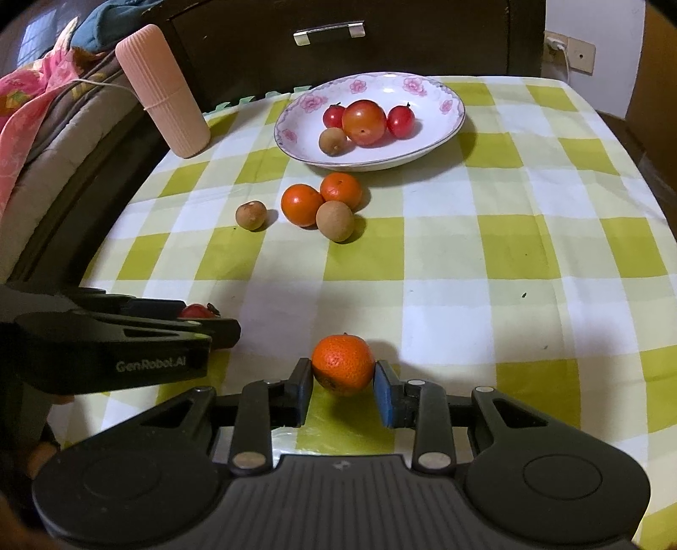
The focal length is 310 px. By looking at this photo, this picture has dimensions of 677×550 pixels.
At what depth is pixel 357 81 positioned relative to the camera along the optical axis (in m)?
0.301

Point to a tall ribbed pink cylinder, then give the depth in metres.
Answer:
[163, 91], 0.254 metres

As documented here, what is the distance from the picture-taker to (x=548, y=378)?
0.489ft

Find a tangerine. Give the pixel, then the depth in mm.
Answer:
(344, 363), 132 mm

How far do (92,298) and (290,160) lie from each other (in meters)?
0.221

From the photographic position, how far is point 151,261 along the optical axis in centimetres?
26.2

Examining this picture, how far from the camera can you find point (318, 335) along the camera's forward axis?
7.73 inches

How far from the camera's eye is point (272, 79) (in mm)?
369

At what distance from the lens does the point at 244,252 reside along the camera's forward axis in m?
0.243

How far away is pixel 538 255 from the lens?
187 mm

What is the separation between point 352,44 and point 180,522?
449 mm

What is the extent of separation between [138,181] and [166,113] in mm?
121

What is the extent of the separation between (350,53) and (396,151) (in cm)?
19.8

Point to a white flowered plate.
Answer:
(295, 148)

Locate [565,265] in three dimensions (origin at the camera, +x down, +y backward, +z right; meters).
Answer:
(-0.020, -0.178, 0.156)

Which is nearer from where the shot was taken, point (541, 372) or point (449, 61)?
point (541, 372)

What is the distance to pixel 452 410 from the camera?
0.087 m

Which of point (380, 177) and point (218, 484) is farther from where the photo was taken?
point (380, 177)

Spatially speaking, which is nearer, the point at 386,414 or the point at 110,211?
the point at 386,414

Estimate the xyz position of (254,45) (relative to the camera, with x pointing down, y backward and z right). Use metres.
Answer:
(-0.341, -0.319, -0.118)
